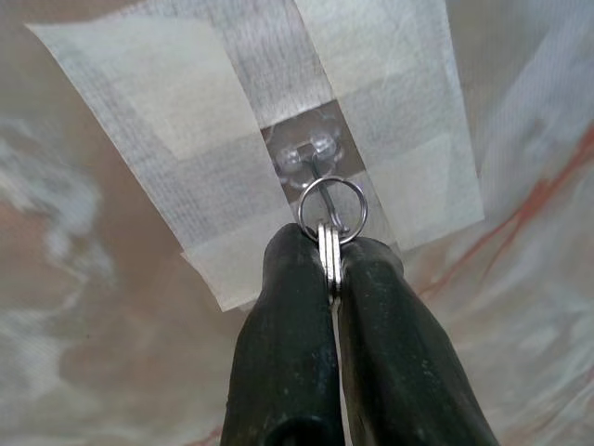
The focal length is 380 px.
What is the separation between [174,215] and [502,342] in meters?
0.191

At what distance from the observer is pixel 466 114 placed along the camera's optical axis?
11.4cm

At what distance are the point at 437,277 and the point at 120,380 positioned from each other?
5.16 inches

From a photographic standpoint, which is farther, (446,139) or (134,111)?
(446,139)

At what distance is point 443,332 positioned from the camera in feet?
0.228

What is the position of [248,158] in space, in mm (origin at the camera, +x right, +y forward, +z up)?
(-14, 103, 17)

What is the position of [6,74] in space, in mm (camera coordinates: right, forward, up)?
(-63, 79, 31)

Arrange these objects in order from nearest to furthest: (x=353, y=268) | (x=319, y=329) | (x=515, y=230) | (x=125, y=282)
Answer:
(x=319, y=329) < (x=353, y=268) < (x=125, y=282) < (x=515, y=230)

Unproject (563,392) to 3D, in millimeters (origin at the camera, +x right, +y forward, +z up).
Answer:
(202, 279, -132)

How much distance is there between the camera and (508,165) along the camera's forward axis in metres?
0.130

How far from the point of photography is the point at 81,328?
0.396 feet

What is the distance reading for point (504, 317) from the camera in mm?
189

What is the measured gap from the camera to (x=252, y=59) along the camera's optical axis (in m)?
0.090

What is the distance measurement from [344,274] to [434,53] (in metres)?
0.065

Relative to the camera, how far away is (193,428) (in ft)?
0.552

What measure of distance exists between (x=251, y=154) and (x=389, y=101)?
0.042m

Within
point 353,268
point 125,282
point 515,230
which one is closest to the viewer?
point 353,268

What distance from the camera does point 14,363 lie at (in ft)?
0.397

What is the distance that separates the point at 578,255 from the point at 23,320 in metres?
0.228

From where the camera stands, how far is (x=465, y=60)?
0.341 feet

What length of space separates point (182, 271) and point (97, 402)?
7.1cm

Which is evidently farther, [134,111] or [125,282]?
[125,282]
